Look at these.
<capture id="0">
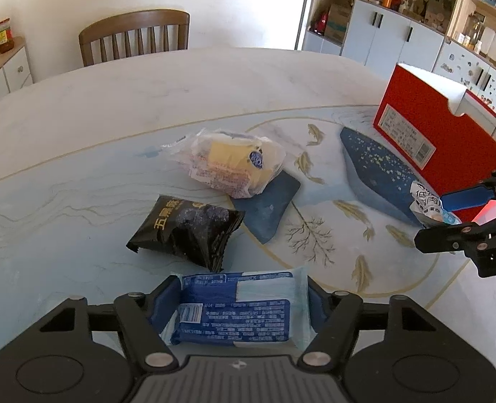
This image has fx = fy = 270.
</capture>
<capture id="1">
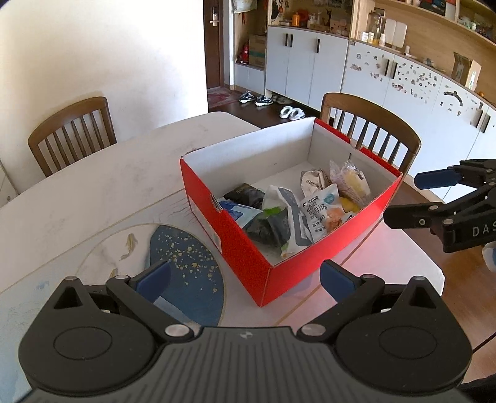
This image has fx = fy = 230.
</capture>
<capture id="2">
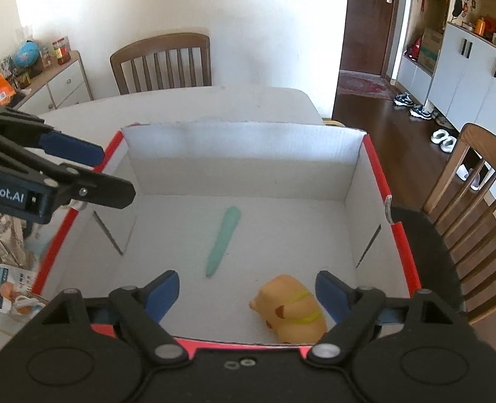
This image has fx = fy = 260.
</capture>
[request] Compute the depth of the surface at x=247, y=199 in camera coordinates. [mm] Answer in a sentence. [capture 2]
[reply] The scene depth at the surface at x=247, y=199 is 343 mm.
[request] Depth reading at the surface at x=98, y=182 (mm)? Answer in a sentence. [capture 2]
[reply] From the look of it, the surface at x=98, y=182 is 132 mm from the camera.
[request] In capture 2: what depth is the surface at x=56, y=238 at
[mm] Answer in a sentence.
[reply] The surface at x=56, y=238 lies at roughly 181 mm from the camera.
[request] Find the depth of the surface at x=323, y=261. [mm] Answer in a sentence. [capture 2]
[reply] The camera sees the surface at x=323, y=261 at a depth of 281 mm.
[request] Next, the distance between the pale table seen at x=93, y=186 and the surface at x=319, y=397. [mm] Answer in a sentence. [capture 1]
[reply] distance from the pale table seen at x=93, y=186 to the surface at x=319, y=397 is roughly 549 mm
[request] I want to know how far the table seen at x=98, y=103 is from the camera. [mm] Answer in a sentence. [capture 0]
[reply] The distance from the camera to the table seen at x=98, y=103 is 325 mm.
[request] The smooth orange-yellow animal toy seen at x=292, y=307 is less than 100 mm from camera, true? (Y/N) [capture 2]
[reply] N
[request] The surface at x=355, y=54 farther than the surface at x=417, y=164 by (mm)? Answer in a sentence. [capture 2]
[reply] The surface at x=355, y=54 is farther from the camera than the surface at x=417, y=164 by 873 mm.
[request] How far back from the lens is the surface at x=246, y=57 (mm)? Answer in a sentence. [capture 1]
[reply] The camera sees the surface at x=246, y=57 at a depth of 2503 mm.
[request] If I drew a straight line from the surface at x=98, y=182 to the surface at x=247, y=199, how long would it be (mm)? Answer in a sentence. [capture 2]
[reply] The actual distance between the surface at x=98, y=182 and the surface at x=247, y=199 is close to 227 mm.
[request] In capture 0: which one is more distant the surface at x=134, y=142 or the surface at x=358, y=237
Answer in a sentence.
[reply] Between the surface at x=134, y=142 and the surface at x=358, y=237, the object deeper in the scene is the surface at x=134, y=142.
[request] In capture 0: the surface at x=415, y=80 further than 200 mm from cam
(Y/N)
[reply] Y
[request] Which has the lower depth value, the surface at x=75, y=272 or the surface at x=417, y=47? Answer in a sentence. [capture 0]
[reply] Comparing the surface at x=75, y=272 and the surface at x=417, y=47, the smaller distance from the camera belongs to the surface at x=75, y=272.
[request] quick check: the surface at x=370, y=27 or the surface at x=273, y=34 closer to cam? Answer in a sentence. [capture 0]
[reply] Between the surface at x=370, y=27 and the surface at x=273, y=34, the one closer to the camera is the surface at x=273, y=34.
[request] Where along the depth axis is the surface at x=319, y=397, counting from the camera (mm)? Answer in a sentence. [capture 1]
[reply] The surface at x=319, y=397 sits 34 mm from the camera.
